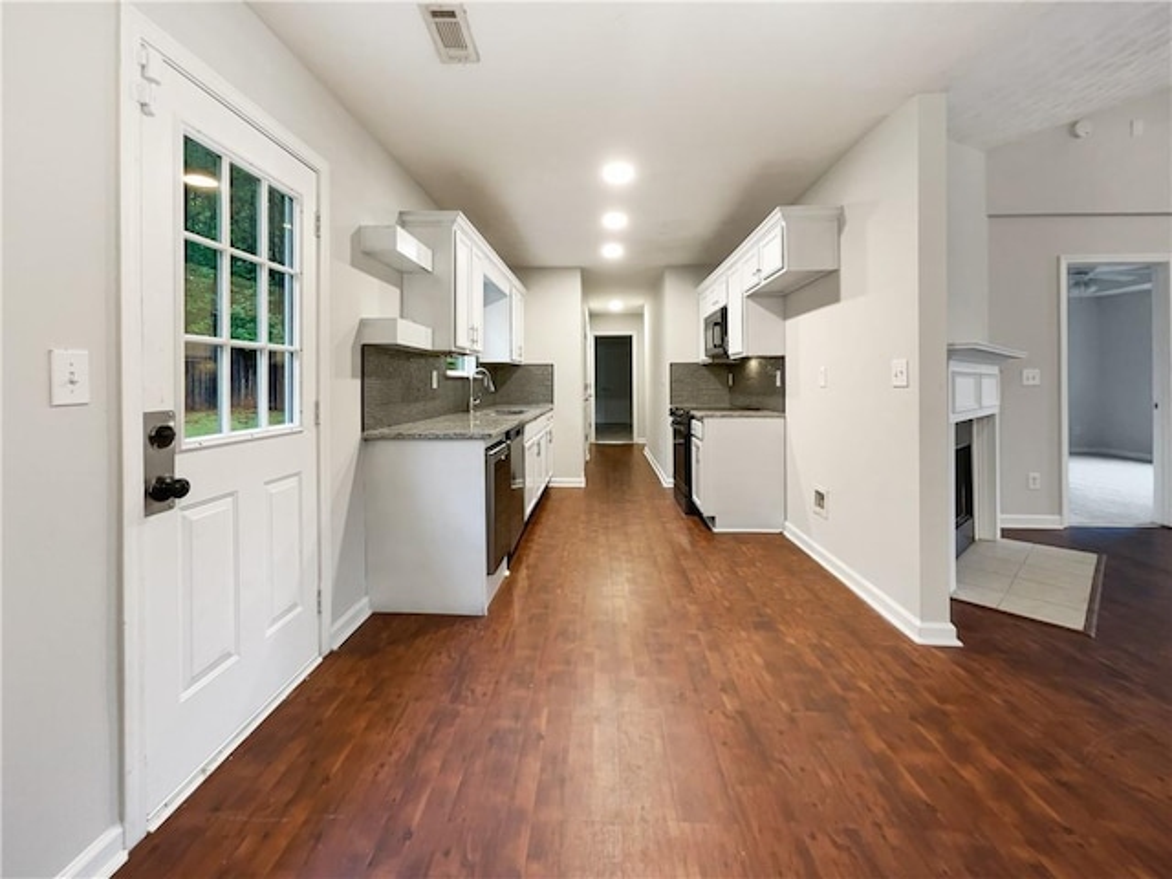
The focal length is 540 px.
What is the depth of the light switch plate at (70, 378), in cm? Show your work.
Edges: (70, 349), (70, 406)
Real span ≈ 12.5 cm
Span in the image = 406 - 349 = 57 px
Distance = focal length × real span / span in the image = 540 × 12.5 / 57 = 118.4 cm
